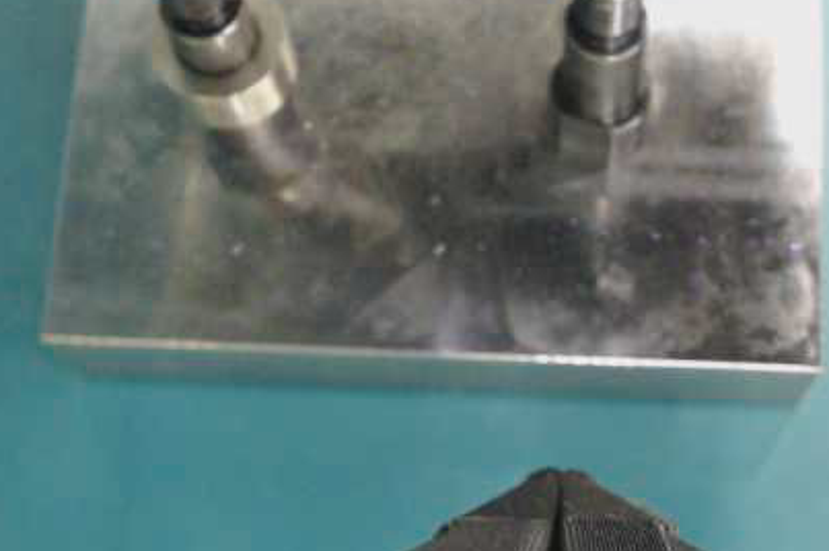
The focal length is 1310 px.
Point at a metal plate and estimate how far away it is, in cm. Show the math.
Location: (445, 253)
Edge pixels: (66, 176), (819, 184)
Apparent size = √((819 - 66)² + (184 - 176)²) = 753 px
Actual size ≈ 14.4 cm
Depth = focal length × actual size / apparent size = 1310 × 14.4 / 753 = 25.1 cm
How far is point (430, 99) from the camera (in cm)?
25.3
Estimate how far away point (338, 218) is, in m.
0.247
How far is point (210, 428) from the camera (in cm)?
25.9
